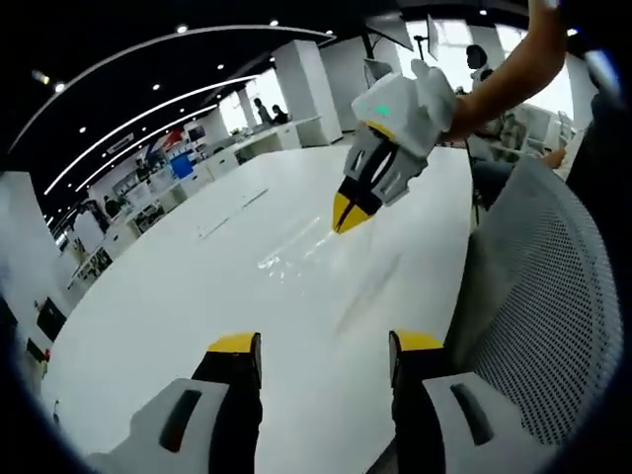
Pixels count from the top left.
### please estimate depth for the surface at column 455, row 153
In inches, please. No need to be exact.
About 23 in

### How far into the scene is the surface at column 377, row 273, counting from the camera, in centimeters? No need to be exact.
About 28 cm

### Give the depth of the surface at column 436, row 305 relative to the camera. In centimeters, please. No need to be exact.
About 22 cm

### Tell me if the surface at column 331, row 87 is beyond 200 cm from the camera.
Yes

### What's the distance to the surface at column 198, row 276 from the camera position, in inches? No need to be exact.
About 15 in

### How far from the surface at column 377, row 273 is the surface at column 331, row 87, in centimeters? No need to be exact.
About 521 cm

